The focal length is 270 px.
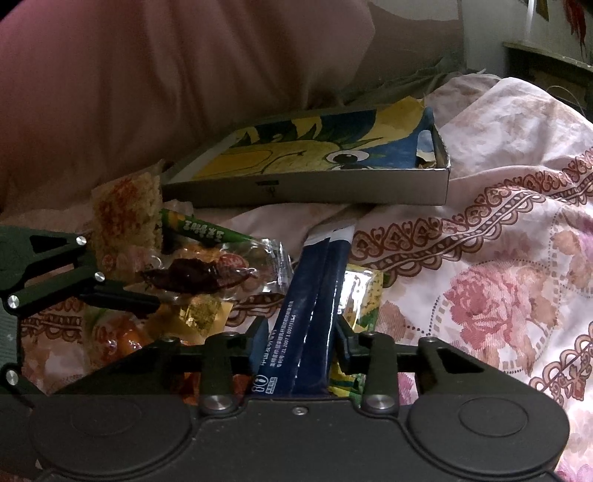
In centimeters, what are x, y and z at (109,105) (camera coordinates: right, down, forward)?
(-37.1, -29.2, 38.2)

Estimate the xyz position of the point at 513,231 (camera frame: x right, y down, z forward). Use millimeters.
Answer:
(196, -22, 199)

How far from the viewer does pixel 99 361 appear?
5.46 inches

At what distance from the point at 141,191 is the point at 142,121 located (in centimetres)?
31.8

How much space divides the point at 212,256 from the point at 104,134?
0.448m

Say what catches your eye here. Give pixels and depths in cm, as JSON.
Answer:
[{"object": "rumpled pink floral bedspread", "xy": [500, 278], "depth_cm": 19.4}, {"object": "yellow-green packet", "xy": [363, 296], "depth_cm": 18.5}, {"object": "rice cracker", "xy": [125, 219], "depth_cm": 20.6}, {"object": "shallow cardboard box", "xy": [315, 189], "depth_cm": 24.9}, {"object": "green stick packet", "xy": [200, 230], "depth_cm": 22.3}]

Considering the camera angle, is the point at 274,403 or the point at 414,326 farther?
the point at 414,326

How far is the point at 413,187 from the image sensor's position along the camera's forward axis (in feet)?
0.716

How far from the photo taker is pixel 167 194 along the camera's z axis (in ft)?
1.002

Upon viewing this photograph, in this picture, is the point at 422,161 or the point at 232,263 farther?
the point at 422,161

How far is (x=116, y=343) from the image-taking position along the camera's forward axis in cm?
14.3

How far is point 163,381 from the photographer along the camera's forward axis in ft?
0.206

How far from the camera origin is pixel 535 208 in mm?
194

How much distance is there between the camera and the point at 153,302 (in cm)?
16.8

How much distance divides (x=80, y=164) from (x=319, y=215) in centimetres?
52.6

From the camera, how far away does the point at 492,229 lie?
21.3 centimetres

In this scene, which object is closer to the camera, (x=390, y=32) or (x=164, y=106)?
(x=164, y=106)

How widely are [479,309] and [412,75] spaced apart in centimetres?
61.2
